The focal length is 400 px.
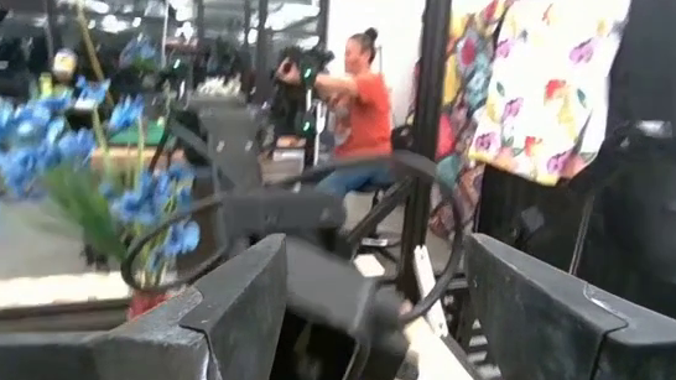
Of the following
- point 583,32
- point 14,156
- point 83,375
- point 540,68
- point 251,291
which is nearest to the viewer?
point 83,375

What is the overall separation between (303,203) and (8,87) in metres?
4.62

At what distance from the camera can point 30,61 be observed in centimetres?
371.2

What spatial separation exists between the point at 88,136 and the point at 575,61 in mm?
2399

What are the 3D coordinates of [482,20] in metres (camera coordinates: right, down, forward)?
(1.020, -1.202, 2.801)

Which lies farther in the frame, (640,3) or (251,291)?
(640,3)

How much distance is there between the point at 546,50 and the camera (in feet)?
7.54

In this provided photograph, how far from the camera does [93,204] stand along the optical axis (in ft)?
1.34

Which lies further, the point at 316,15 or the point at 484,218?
the point at 316,15

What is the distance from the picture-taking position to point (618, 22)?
1917mm

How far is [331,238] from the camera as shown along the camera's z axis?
0.22 meters

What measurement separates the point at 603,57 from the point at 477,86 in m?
0.98

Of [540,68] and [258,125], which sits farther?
[540,68]

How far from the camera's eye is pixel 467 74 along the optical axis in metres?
2.99

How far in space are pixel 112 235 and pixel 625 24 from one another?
2.37 meters

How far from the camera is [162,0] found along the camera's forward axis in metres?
4.01

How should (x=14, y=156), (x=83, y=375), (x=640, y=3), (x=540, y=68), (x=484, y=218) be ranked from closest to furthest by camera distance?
(x=83, y=375) → (x=14, y=156) → (x=640, y=3) → (x=540, y=68) → (x=484, y=218)

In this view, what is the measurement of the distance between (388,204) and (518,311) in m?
0.60

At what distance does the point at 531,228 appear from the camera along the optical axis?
0.75m

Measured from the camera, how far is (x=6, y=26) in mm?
3607

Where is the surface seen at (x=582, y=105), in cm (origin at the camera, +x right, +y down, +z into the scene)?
(129.3, -44.6, 209.3)

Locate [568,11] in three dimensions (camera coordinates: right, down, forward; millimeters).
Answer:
(1268, -980, 2162)

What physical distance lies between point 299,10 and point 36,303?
4433mm
